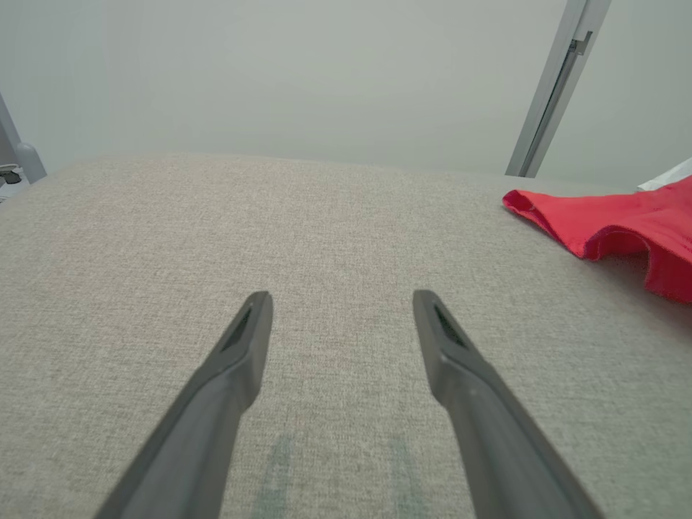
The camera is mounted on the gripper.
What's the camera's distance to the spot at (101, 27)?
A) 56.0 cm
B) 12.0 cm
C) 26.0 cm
A
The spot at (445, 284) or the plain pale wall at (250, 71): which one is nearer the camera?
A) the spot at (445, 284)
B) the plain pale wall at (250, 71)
A
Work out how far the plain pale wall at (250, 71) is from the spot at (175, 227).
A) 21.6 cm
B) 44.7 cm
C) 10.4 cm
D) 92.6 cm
B
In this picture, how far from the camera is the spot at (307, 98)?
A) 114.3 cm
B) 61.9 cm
B
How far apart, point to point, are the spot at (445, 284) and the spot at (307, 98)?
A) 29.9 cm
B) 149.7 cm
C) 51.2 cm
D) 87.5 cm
C
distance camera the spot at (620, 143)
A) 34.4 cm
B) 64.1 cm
B
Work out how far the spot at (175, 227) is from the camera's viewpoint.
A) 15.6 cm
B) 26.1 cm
B
